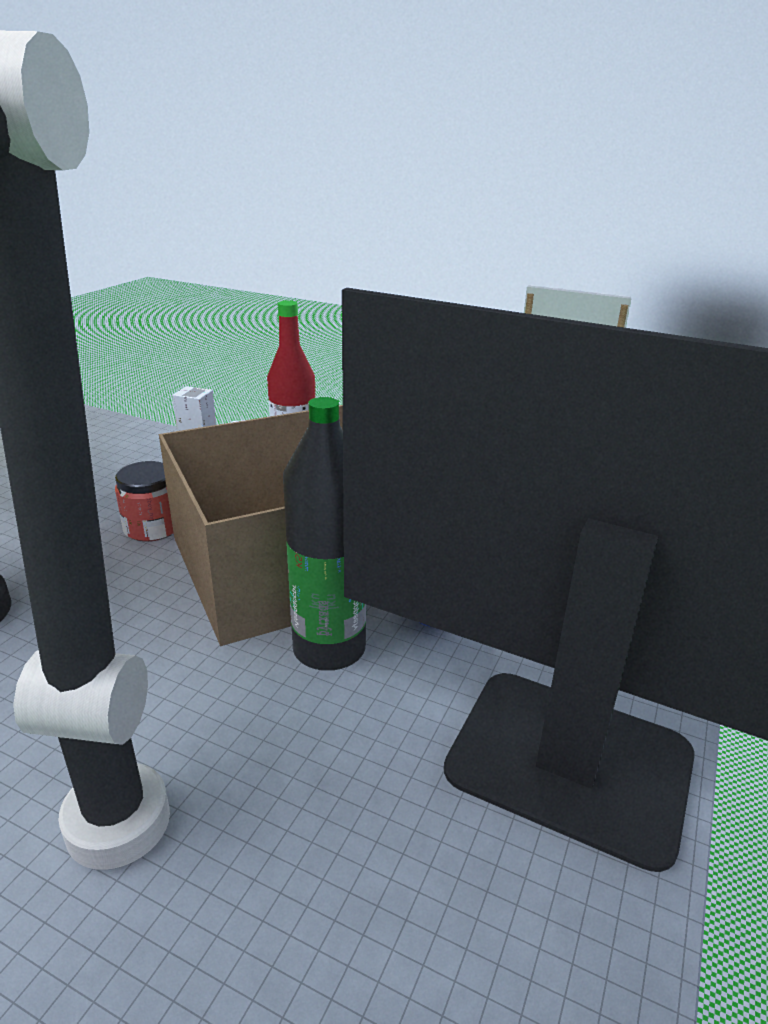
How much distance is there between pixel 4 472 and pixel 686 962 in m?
1.19

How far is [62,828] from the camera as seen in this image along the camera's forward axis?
0.59 meters

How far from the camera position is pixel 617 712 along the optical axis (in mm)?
750

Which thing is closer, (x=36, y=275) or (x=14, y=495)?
(x=36, y=275)

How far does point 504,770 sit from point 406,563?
0.729ft

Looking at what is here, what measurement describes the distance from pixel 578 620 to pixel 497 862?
224 mm

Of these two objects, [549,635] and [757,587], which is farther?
[549,635]

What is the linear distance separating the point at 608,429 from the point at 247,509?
65.9 cm

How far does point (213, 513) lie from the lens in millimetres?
1045

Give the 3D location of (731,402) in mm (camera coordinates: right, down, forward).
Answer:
(238, -75, 482)

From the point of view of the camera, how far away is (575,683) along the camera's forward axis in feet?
2.03

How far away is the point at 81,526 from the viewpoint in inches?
18.94

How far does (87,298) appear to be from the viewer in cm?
592.3

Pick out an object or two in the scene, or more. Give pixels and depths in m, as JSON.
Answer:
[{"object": "bottle", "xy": [320, 547], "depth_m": 0.723}]

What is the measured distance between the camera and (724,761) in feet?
6.15

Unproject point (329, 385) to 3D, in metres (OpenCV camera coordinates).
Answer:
(-0.330, -0.767, 4.258)

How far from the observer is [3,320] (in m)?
0.42

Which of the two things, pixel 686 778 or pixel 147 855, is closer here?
pixel 147 855
